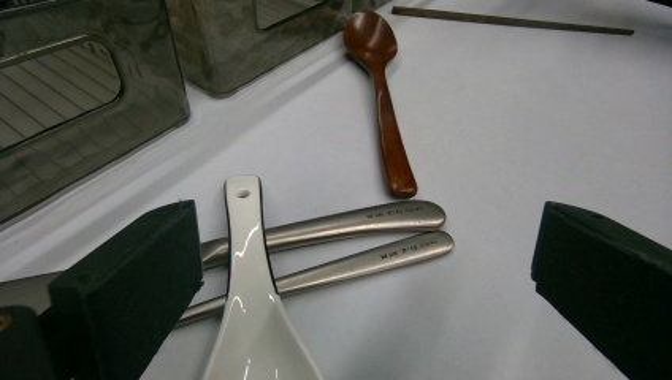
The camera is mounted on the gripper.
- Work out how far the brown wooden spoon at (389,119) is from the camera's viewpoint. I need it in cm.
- I'd say 20.9 centimetres.
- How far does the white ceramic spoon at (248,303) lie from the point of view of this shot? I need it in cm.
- The camera is 12.4 centimetres from the white ceramic spoon at (248,303).
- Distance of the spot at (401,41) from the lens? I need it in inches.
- The camera is 11.6 inches from the spot at (401,41).
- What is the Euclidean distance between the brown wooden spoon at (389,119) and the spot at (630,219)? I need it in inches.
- It comes to 5.7 inches.
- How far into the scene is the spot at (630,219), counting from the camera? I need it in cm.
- The camera is 19.0 centimetres from the spot at (630,219).
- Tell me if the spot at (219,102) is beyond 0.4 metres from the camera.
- no
